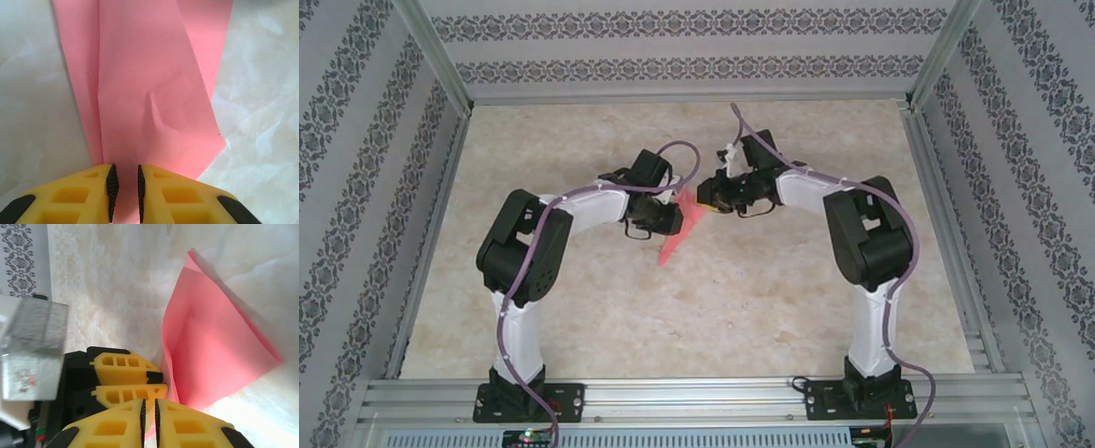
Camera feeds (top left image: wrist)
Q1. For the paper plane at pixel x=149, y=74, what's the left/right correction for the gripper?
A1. 1.0 cm to the right

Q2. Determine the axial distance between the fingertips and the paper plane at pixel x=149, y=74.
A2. 1.9 cm

